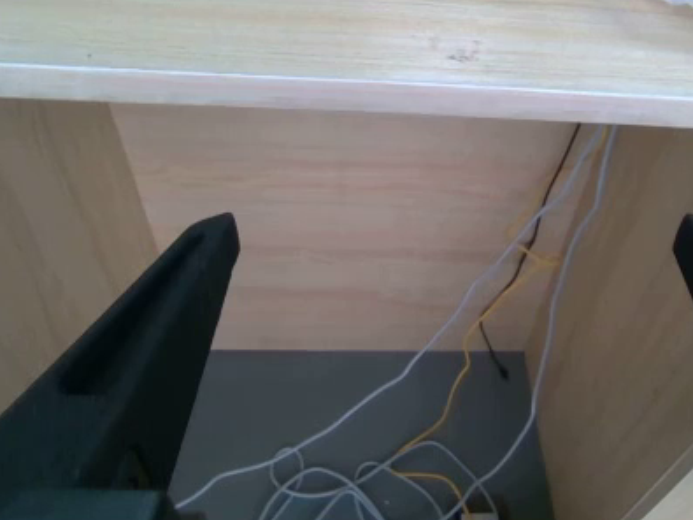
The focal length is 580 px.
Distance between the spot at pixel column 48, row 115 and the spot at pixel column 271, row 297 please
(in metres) 0.552 metres
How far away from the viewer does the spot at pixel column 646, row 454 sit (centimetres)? 74.1 centimetres
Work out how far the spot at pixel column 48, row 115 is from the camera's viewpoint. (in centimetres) 75.7 centimetres
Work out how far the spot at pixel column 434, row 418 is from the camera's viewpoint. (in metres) 1.205 metres
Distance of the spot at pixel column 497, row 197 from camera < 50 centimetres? no
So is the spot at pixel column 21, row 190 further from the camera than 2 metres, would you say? no
